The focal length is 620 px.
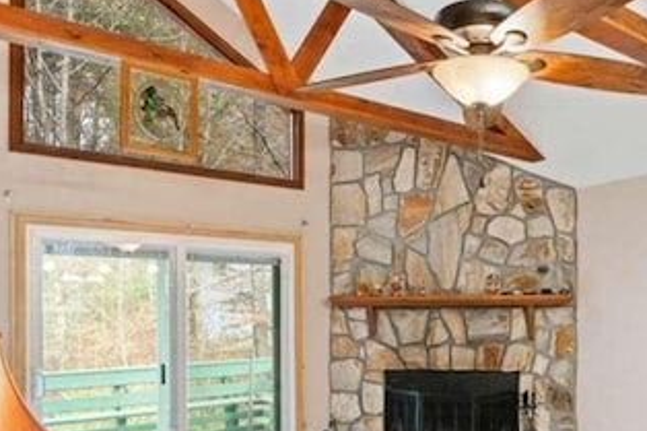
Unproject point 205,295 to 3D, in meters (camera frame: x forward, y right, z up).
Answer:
(4.81, -0.83, -0.61)

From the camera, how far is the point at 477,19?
2153mm

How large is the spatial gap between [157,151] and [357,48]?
148 centimetres

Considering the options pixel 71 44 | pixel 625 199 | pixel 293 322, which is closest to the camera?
pixel 71 44

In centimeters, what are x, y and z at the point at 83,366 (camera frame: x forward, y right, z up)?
(439, -152, -100)

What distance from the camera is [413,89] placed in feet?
14.5

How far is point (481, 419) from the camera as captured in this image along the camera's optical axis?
178 inches

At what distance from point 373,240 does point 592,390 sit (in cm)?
213

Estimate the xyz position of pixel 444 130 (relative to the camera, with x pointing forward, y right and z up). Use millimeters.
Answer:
(4316, 846, 577)

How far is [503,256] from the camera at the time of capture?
4.79 meters

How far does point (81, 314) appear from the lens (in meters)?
4.42

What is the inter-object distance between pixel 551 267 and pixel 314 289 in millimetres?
1906

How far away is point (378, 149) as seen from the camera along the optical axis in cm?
525

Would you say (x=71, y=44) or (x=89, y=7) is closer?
(x=71, y=44)

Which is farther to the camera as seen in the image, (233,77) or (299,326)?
(299,326)

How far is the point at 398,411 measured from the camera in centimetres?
480

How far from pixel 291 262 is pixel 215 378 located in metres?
1.04

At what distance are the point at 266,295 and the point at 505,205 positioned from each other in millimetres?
2022

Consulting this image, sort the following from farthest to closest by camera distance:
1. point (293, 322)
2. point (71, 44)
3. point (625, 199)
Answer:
point (293, 322) → point (625, 199) → point (71, 44)

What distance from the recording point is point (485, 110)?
2353 mm

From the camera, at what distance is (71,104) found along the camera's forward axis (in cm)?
458

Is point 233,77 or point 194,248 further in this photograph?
point 194,248

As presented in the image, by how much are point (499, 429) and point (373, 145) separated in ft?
8.25
